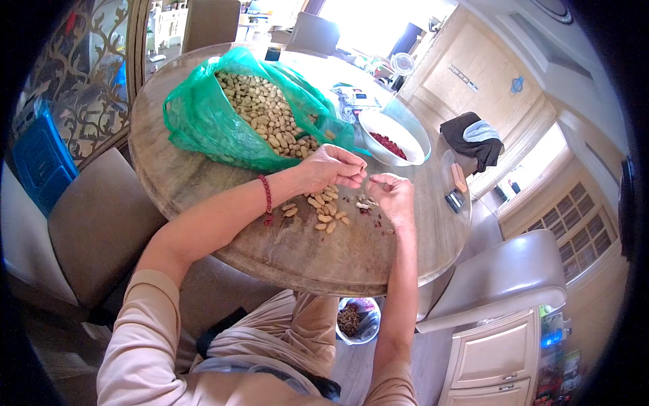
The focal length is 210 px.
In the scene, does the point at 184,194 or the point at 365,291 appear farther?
the point at 365,291

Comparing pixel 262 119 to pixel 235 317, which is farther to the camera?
pixel 235 317

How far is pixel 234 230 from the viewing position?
27.0cm

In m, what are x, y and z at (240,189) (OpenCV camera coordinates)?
(-0.106, -0.026, 0.272)

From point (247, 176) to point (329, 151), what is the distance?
0.159m

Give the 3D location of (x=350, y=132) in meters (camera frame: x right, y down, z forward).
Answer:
(0.068, -0.161, 0.416)

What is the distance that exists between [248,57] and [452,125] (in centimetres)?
144.0

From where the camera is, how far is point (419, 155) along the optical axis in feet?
1.648

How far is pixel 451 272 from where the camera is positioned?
2.850 ft

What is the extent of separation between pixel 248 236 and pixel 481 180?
3.059 metres

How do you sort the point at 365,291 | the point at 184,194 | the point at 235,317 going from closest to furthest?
the point at 184,194 < the point at 365,291 < the point at 235,317

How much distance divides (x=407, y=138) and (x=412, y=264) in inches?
14.65

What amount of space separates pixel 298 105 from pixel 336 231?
0.256 m

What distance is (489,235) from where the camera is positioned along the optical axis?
2.065 metres

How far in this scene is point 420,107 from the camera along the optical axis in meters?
2.121

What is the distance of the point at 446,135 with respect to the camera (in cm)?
122.6

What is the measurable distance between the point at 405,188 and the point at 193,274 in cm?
55.9

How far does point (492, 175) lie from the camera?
220.1 centimetres

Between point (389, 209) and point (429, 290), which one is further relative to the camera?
point (429, 290)

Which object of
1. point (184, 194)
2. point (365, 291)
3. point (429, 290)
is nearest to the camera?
point (184, 194)

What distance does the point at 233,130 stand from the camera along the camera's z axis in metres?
0.301

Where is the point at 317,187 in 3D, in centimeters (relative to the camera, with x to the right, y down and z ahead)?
(-0.1, -3.3, 33.8)

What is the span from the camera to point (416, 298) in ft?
1.035
